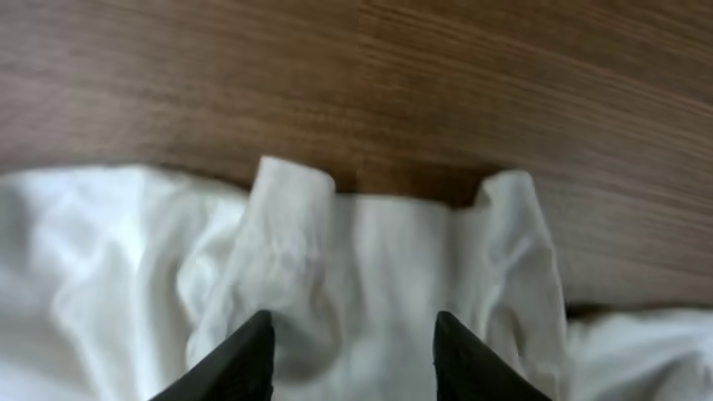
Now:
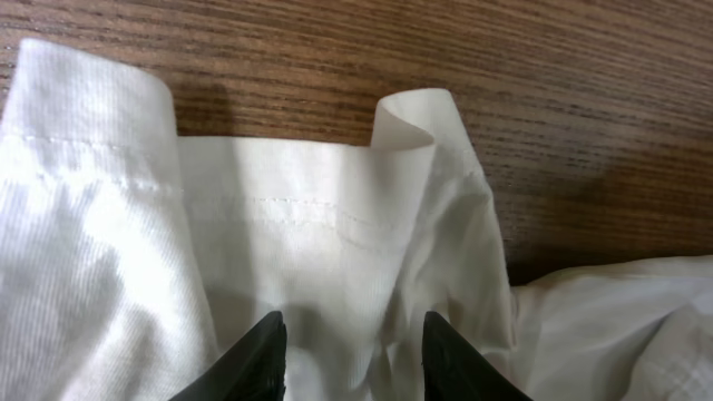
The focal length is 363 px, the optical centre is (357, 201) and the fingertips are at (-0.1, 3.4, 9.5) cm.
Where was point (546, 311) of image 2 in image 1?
[589, 344]
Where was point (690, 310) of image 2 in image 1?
[697, 352]
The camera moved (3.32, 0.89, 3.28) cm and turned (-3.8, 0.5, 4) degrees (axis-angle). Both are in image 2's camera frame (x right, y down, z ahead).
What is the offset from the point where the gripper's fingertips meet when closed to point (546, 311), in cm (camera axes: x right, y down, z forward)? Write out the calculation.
In image 1: (589, 344)
Lens distortion: small
Corrected for the turn = (589, 344) rotated by (3.8, -0.5, -4) degrees = (588, 300)
Parallax in x = 588 - 546 = 42 px
Pixels from centre = 588 - 357 = 231 px
Depth = (focal length * move right - pixels from centre * move ahead) / parallax = (363 * 3.32 - 231 * 3.28) / 42 = (1205.16 - 757.68) / 42 = 447.48 / 42 = 10.7 cm
Right of the camera = (x - centre x) * depth / focal length = (546 - 357) * 10.7 / 363 = 5.6 cm
Down from the camera = (y - centre y) * depth / focal length = (311 - 201) * 10.7 / 363 = 3.2 cm
Offset = (right, down, depth) - fingertips = (5.6, 3.2, 10.7) - (-0.1, 3.4, 9.5) = (5.7, -0.2, 1.2) cm
Between the fingers? no
